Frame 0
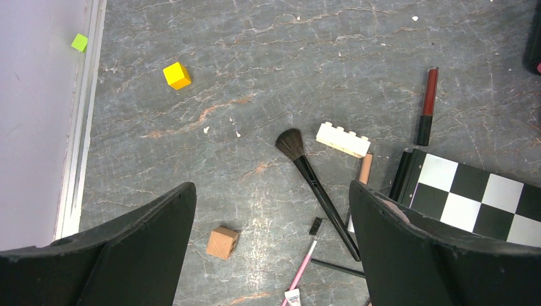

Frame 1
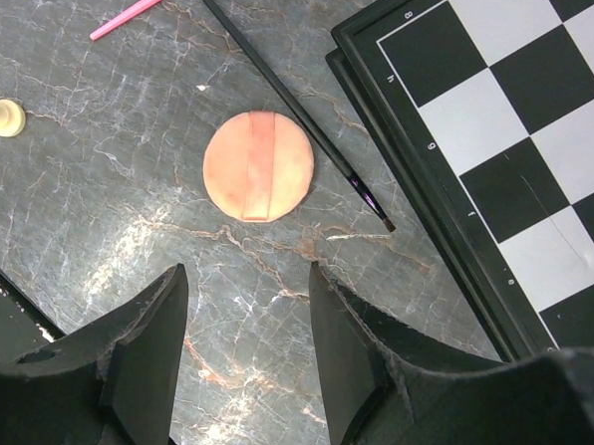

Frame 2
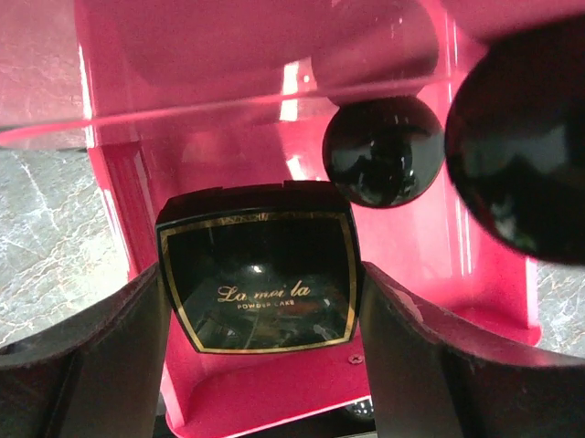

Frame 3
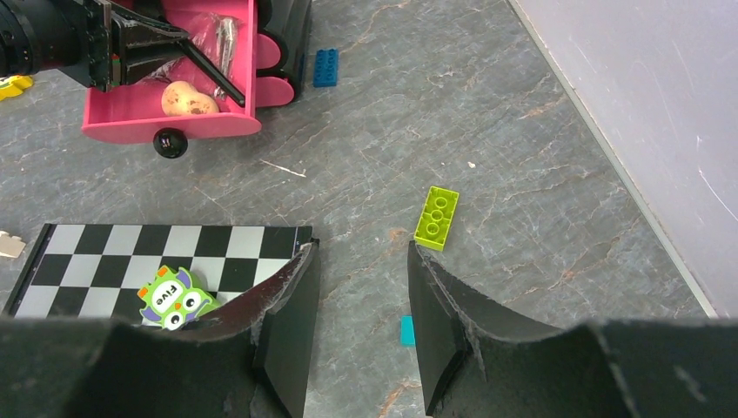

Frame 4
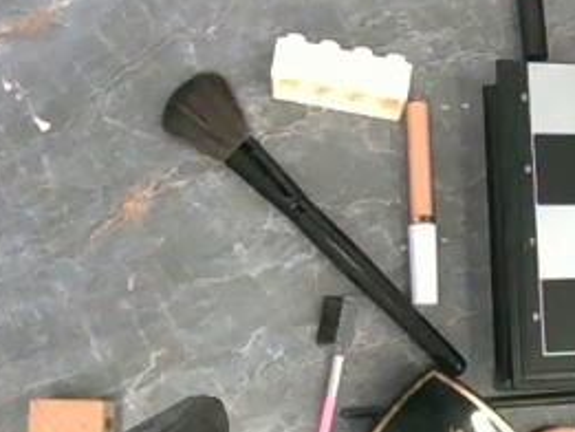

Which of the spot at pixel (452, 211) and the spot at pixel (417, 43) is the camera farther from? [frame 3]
The spot at pixel (417, 43).

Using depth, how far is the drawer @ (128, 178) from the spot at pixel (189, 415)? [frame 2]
4.1 inches.

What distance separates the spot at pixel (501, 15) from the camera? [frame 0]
14.1 inches.

